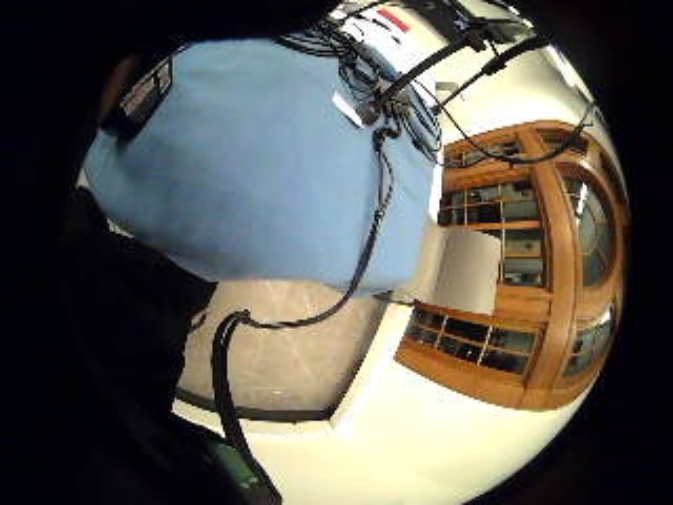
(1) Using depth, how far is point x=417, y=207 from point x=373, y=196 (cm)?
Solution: 12.6 centimeters
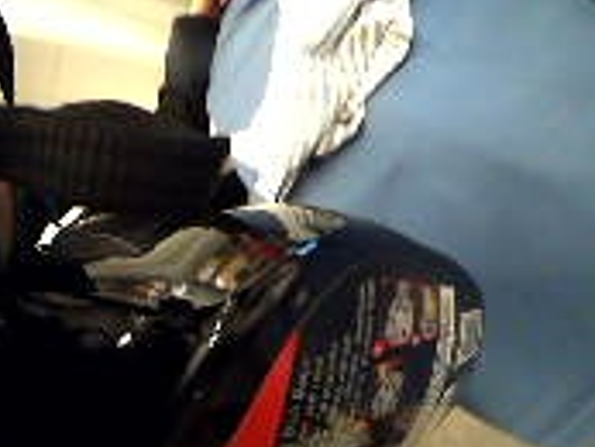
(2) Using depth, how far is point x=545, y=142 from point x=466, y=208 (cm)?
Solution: 6.3 centimeters
